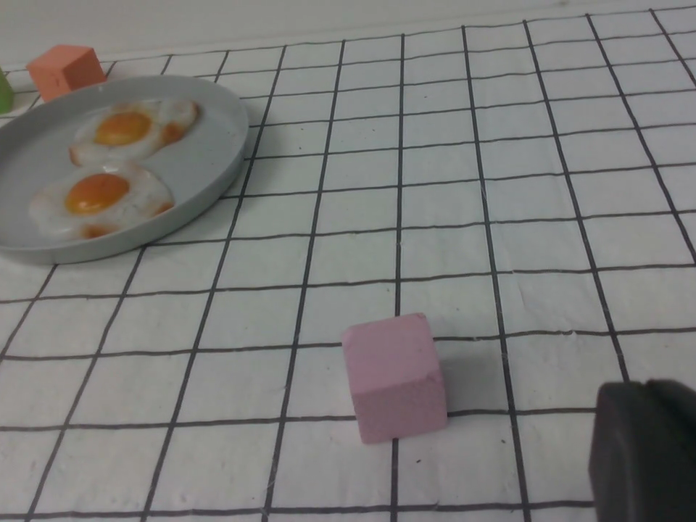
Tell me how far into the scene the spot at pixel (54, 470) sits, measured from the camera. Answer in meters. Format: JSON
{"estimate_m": 0.279}
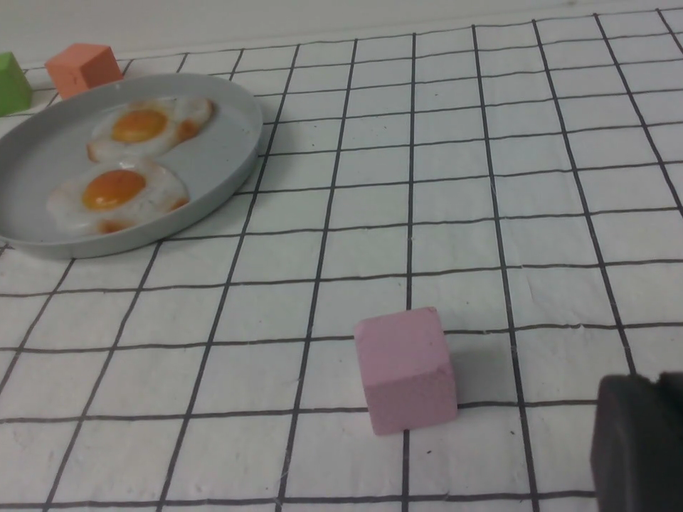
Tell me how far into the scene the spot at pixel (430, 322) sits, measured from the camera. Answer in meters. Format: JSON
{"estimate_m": 0.254}
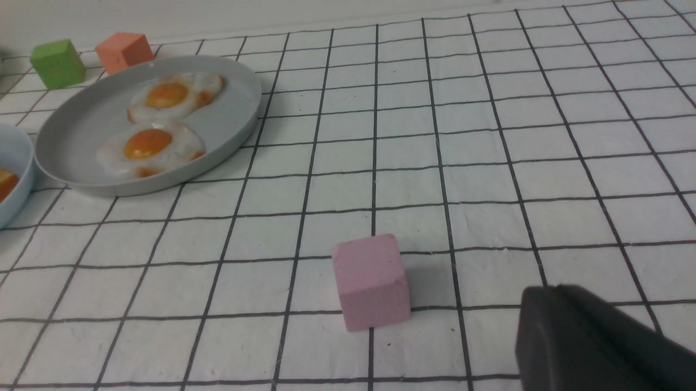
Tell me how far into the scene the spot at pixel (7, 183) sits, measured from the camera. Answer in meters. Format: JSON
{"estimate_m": 0.369}
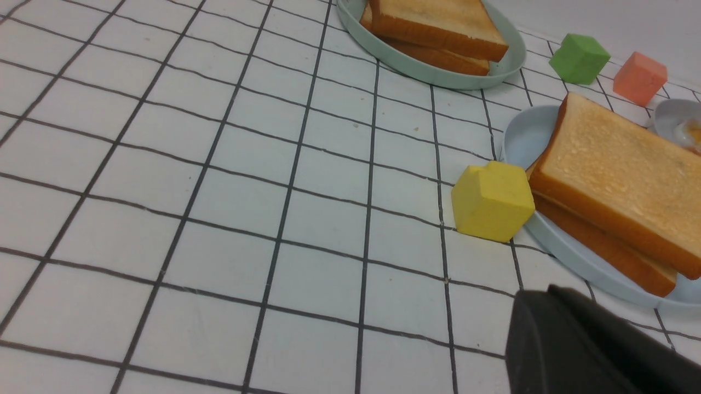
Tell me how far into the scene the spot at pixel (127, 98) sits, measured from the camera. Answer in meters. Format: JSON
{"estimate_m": 0.295}
